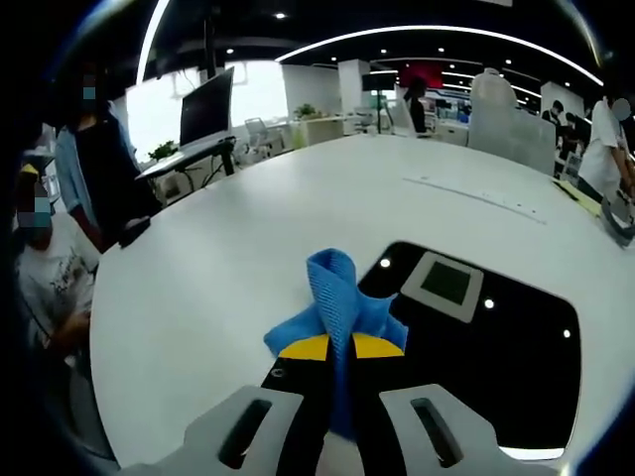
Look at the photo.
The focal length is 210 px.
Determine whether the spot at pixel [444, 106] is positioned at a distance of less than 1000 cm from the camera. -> yes
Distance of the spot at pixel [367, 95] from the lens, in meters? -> 4.561 m
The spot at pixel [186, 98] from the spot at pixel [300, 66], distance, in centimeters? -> 554.4 cm
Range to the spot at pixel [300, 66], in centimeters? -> 415.8 cm
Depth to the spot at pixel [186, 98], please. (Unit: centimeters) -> 55.1 cm
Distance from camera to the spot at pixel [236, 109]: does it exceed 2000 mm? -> yes
